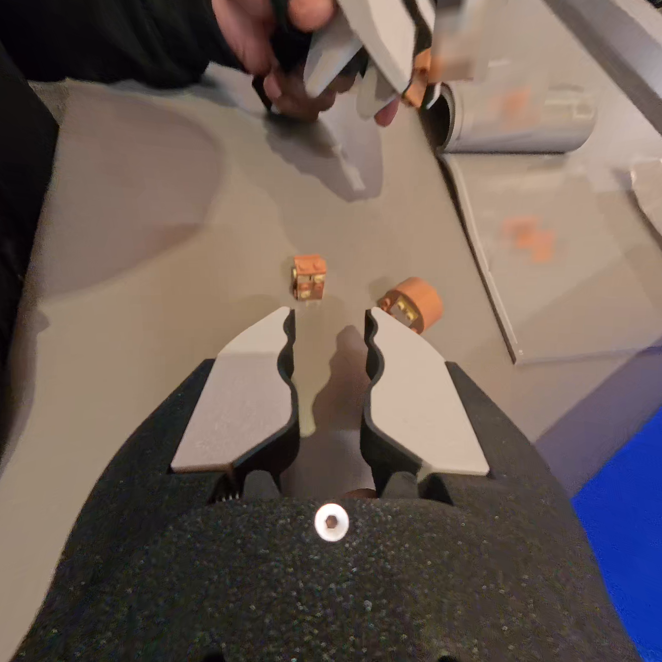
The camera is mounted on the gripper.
I'd like the distance from the camera to the round brick assembly at (x=415, y=304). Reply in plain English. Answer: Its depth is about 152 mm.
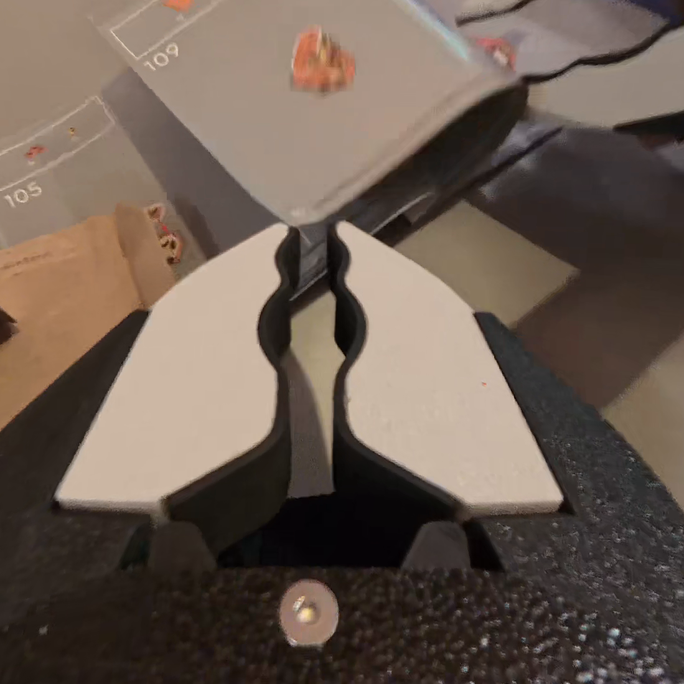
I'd like the distance from the camera to the point at (x=432, y=247). Reply in plain English. Answer: Its depth is about 220 mm.
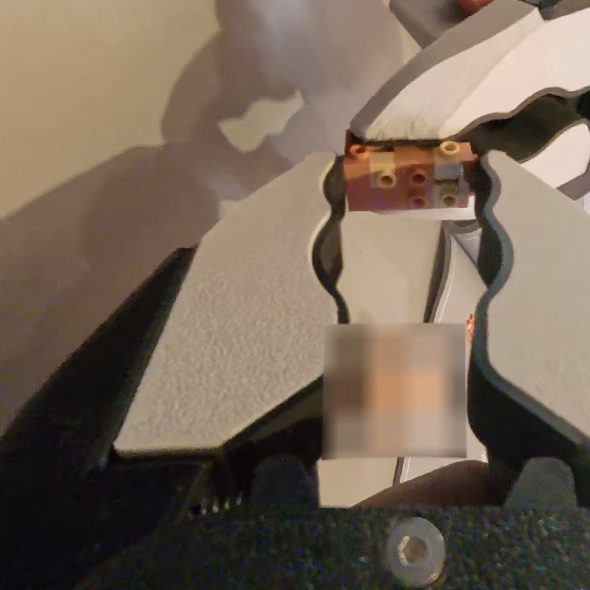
I'd like the distance from the camera to the point at (x=332, y=260). Reply in plain English. Answer: Its depth is about 102 mm.
